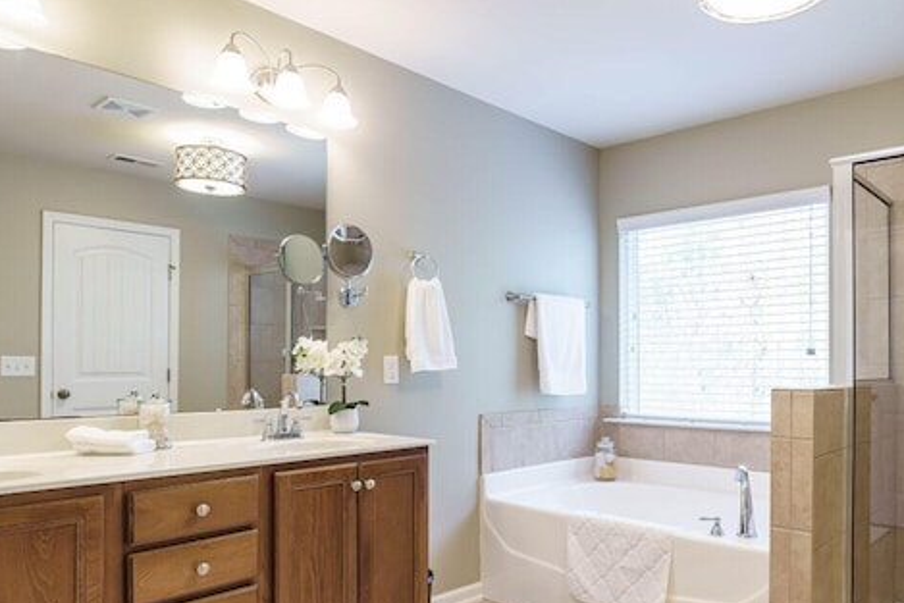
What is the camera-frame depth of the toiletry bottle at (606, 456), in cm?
393.9
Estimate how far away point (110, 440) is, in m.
2.00
